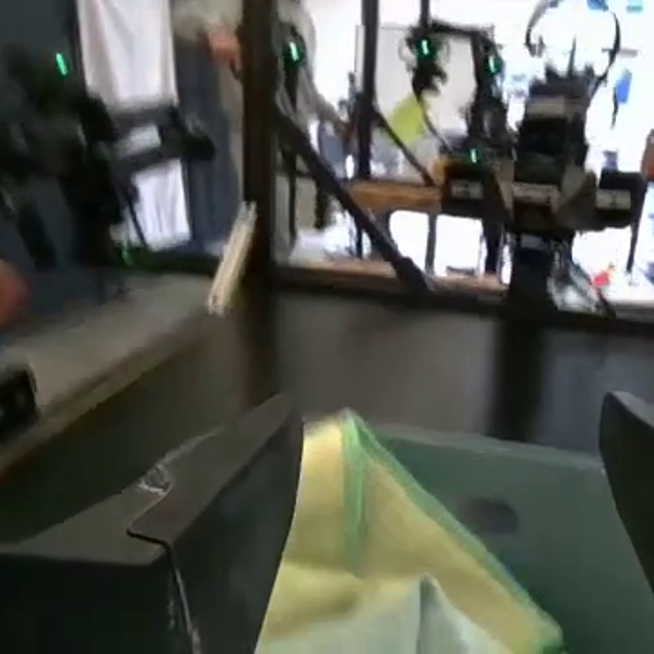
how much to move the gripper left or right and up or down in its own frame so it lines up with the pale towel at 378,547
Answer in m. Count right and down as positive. -0.022, 0.090
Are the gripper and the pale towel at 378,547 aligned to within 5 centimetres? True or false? false
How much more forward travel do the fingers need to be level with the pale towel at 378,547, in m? 0.072
